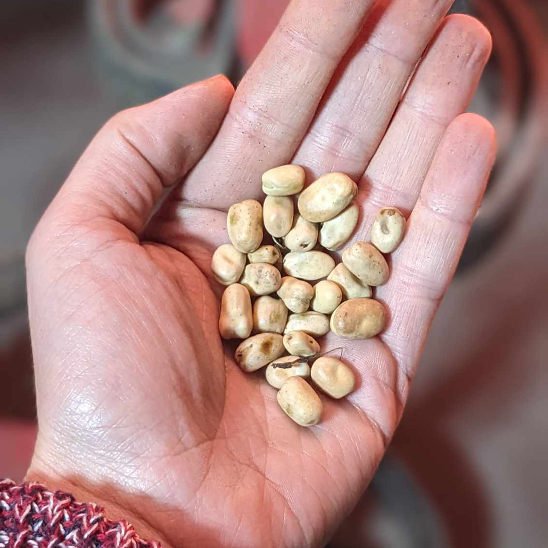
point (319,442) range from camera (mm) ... 222
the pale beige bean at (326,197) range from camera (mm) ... 231
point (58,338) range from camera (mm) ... 205
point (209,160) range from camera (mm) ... 235
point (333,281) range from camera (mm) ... 236
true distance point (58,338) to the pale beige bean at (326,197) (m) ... 0.074
